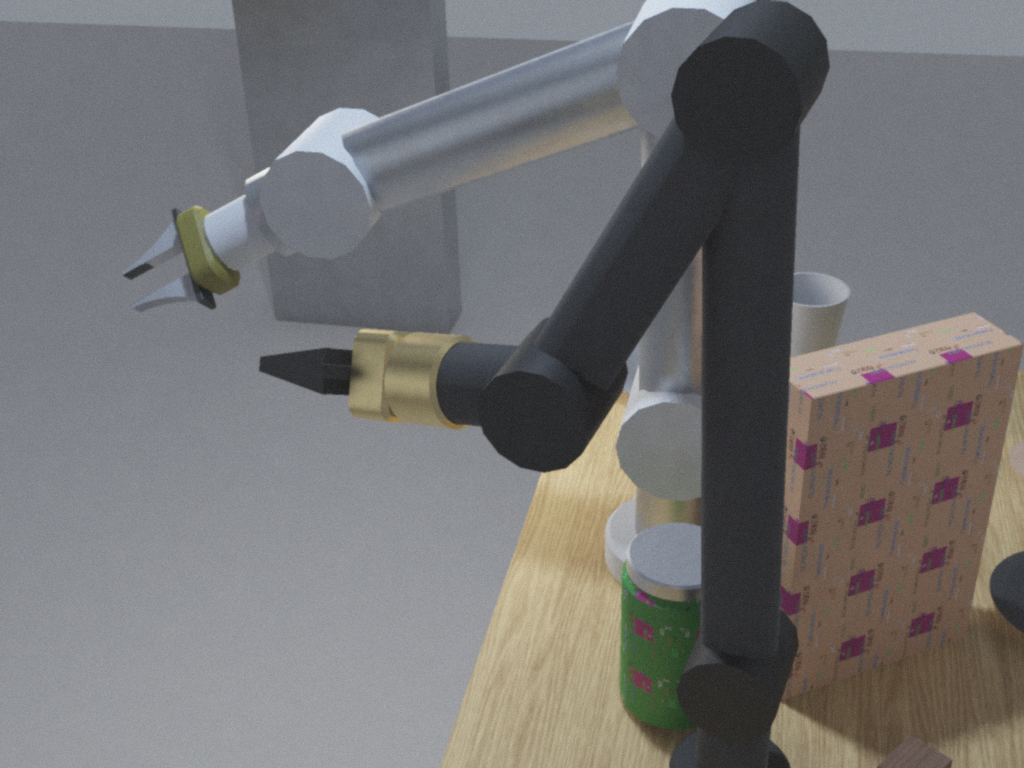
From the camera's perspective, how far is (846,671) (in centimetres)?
105.9

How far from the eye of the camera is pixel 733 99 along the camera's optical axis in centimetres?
65.8

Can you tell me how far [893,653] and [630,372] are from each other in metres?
0.51

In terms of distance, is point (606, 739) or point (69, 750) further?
point (69, 750)

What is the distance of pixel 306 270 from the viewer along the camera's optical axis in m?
3.47

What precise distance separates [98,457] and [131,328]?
0.64 m

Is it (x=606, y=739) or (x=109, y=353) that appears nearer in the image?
(x=606, y=739)

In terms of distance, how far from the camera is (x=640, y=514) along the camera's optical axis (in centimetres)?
115.8

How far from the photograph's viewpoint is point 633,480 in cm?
110.1

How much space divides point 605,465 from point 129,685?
1.38 m

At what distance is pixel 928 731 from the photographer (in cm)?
101.1

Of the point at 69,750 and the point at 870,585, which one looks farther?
the point at 69,750

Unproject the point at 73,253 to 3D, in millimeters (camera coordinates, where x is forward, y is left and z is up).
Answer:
(3991, 1350, 402)

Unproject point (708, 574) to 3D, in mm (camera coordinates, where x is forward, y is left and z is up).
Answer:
(837, -127, -123)

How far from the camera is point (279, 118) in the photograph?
3254 mm

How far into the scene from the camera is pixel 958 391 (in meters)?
0.95

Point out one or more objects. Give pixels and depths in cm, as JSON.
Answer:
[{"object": "jar", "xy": [659, 620], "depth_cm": 96.0}]

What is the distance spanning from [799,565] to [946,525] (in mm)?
136
